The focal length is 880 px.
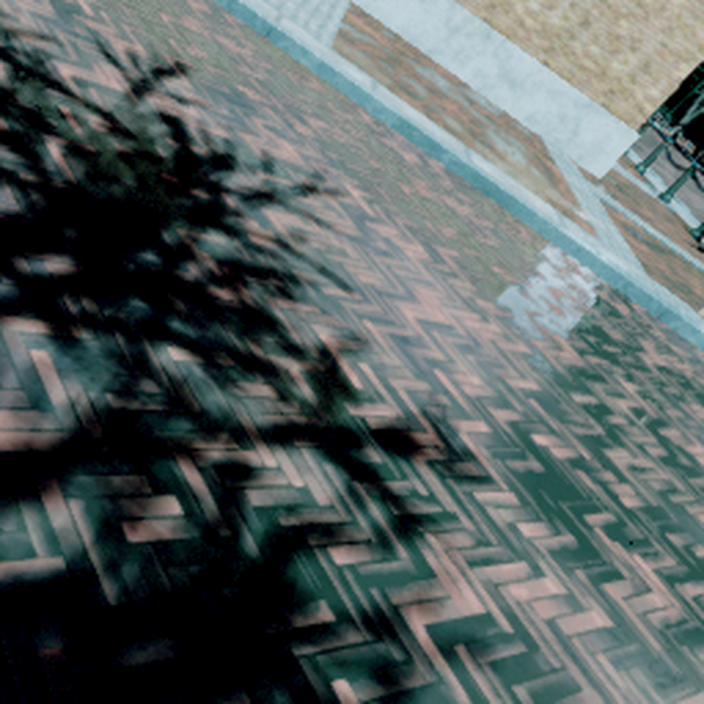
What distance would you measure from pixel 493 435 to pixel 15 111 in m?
2.98

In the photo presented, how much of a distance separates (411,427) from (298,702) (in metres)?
1.93

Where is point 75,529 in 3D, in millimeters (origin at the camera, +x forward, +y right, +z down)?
(2426, -791, 502)

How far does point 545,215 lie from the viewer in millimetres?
9805

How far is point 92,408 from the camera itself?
285 cm

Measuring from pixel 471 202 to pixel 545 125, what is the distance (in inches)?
269

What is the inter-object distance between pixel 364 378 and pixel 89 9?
3.56m

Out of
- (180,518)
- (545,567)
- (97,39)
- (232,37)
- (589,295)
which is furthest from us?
(589,295)

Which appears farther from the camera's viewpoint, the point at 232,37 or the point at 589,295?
the point at 589,295

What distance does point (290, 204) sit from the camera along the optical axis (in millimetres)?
5588

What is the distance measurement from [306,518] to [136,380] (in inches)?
30.8

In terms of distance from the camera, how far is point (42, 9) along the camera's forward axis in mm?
5345

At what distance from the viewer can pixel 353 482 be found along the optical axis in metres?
3.64

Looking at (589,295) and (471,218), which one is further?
(589,295)

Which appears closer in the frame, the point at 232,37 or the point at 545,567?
the point at 545,567

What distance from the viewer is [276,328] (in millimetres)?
4190

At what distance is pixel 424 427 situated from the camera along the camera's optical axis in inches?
175

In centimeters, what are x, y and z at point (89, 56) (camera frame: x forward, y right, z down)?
(526, -166, -189)

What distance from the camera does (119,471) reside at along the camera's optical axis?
2.73 metres

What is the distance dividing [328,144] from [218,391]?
13.9ft

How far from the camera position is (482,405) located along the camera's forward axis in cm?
516

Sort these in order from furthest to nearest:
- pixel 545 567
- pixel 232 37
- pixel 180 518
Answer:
1. pixel 232 37
2. pixel 545 567
3. pixel 180 518

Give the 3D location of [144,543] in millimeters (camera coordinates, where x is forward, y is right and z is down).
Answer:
(2584, -628, 563)
